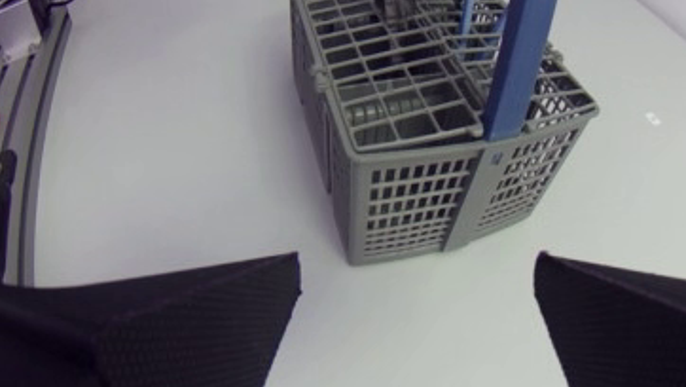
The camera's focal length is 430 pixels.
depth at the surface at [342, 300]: 27.4 cm
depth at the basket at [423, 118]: 20.7 cm
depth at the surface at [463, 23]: 24.6 cm
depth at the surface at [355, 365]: 24.9 cm
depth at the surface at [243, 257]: 29.3 cm
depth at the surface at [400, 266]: 28.9 cm
